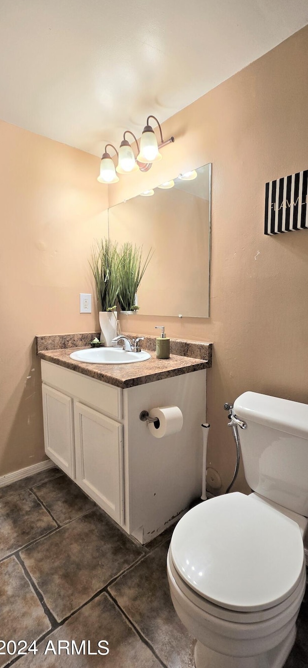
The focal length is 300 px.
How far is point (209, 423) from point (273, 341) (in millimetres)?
567

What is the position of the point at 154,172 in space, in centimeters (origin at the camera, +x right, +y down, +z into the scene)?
(0, -96, 175)

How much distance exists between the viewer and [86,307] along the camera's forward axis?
6.71 feet

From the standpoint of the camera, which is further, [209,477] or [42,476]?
[42,476]

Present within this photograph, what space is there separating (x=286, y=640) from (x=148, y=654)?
1.40ft

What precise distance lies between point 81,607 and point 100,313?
1.42 meters

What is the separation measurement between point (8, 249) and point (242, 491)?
1.78 meters

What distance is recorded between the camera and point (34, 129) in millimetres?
1707

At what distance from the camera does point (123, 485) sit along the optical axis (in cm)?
120

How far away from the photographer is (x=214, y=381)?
1497mm

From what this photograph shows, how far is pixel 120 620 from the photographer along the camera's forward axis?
1.01 m

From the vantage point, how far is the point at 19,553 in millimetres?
1276

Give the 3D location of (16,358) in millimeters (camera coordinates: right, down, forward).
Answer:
(-823, 144, 1759)

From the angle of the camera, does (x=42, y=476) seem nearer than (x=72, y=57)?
No

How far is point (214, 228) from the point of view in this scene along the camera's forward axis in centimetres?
145

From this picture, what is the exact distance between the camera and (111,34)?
3.77 ft

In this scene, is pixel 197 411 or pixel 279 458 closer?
pixel 279 458

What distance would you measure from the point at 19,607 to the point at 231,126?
83.0 inches

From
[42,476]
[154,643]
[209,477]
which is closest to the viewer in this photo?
[154,643]

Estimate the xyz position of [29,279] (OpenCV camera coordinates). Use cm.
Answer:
(-75, -33, 178)

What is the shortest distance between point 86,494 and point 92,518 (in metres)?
0.13

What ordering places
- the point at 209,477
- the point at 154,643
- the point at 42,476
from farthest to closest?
the point at 42,476
the point at 209,477
the point at 154,643

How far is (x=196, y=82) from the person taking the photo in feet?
4.50
